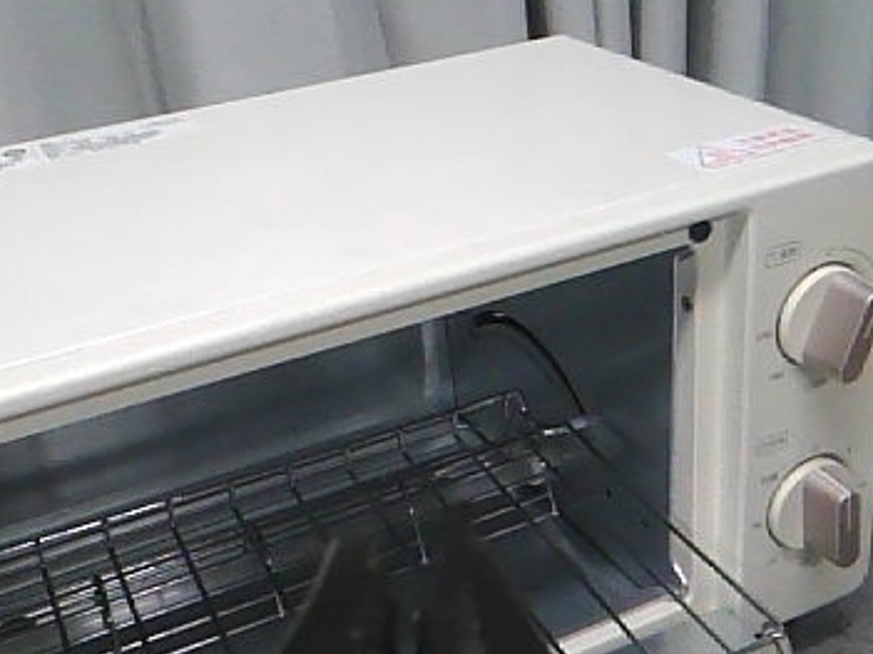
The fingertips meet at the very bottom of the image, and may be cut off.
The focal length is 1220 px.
### Could you estimate how far the oven at column 257, row 230 is from the fingertips of the gripper in cm?
My estimate: 26.0 cm.

